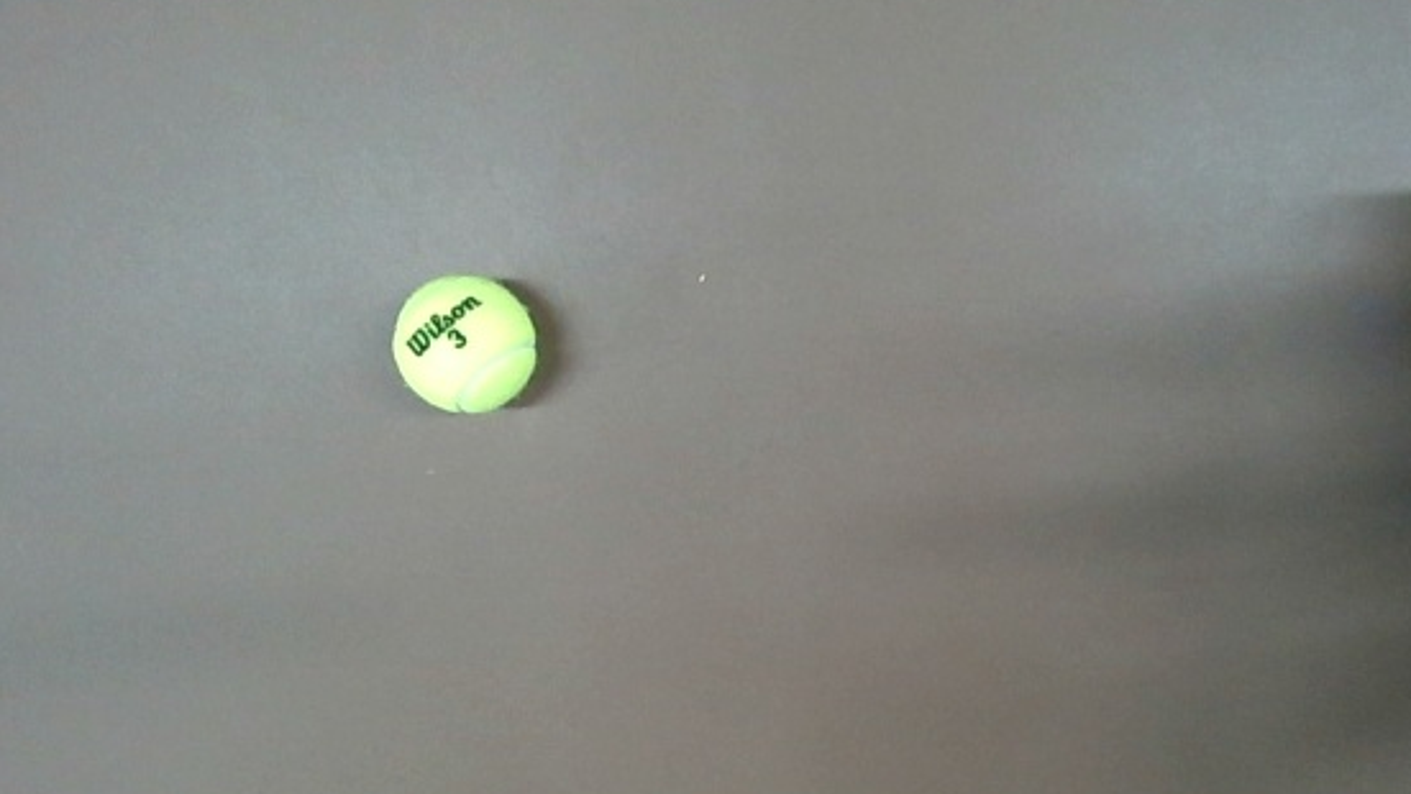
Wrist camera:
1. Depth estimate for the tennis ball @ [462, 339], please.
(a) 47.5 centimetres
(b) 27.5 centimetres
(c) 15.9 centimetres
(a) 47.5 centimetres
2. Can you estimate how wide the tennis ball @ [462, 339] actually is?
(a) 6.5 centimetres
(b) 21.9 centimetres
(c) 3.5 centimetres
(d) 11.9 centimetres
(a) 6.5 centimetres
